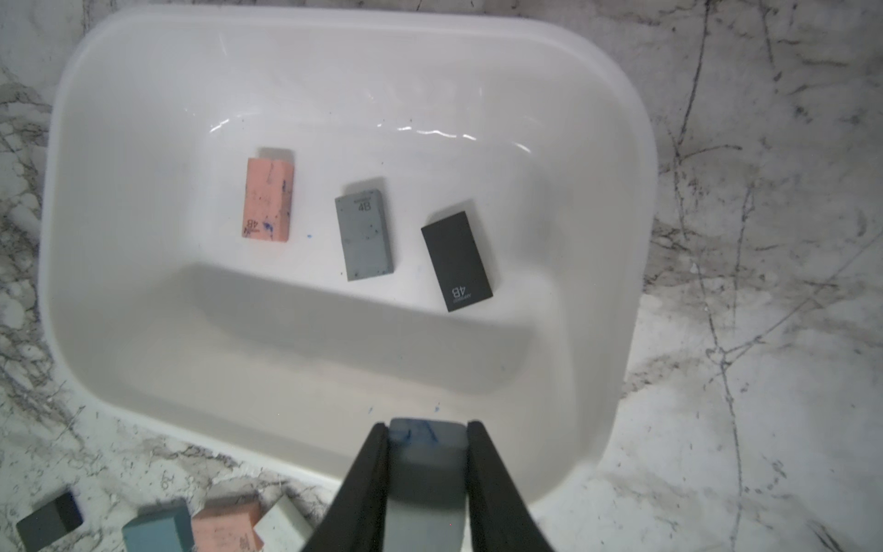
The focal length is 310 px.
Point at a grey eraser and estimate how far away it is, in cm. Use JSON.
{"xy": [366, 234], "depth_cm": 16.8}
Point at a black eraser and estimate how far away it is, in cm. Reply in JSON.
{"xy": [455, 260], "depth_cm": 16.0}
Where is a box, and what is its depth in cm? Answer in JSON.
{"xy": [335, 28], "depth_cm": 11.7}
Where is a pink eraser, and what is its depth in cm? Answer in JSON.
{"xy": [267, 200], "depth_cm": 17.7}
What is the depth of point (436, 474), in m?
0.079
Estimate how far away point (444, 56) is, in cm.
12.1
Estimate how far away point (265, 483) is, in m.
0.198
